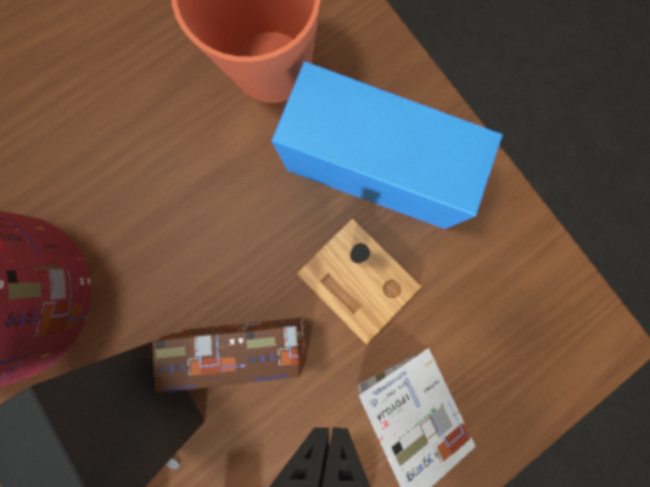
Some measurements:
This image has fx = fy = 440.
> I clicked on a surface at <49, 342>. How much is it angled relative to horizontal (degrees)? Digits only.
90
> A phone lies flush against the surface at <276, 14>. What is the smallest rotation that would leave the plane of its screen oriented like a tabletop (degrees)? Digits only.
82
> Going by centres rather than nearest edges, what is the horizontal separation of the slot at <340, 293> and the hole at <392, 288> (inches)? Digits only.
1.5
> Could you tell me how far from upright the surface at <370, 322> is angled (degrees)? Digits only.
90
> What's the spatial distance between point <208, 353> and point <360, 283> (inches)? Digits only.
4.5
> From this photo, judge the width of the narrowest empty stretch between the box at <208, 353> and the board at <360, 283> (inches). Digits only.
0.8
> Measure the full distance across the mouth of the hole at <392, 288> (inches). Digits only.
0.6
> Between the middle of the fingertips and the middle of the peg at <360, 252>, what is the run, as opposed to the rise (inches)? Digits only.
2.3
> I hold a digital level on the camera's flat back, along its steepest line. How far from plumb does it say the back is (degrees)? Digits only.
86
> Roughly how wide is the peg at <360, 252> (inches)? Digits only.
0.5
